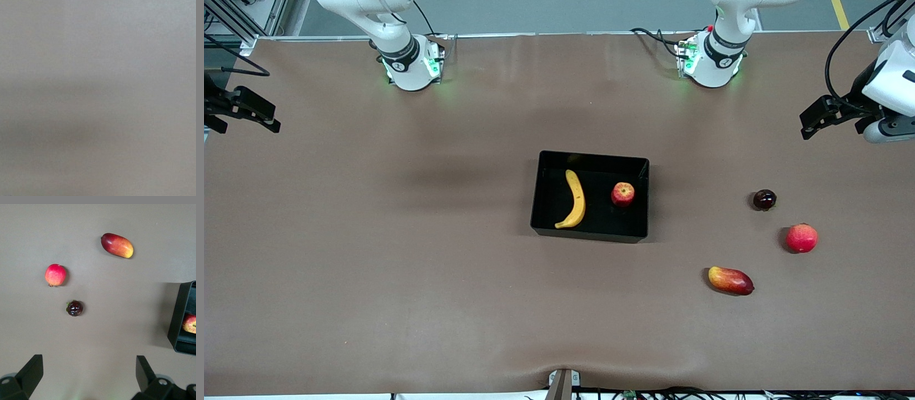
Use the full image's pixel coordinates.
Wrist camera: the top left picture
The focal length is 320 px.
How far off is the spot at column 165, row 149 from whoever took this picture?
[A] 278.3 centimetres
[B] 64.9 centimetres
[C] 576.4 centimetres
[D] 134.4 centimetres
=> B
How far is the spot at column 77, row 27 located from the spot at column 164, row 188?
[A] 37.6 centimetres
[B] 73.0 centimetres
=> A
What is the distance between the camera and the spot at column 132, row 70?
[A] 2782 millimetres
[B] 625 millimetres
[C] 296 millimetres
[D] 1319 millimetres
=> B
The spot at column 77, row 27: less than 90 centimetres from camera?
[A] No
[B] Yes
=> B
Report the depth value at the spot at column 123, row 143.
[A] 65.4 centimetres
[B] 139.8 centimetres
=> A
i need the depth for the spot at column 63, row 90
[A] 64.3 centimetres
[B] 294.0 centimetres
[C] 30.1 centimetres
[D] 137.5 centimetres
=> A
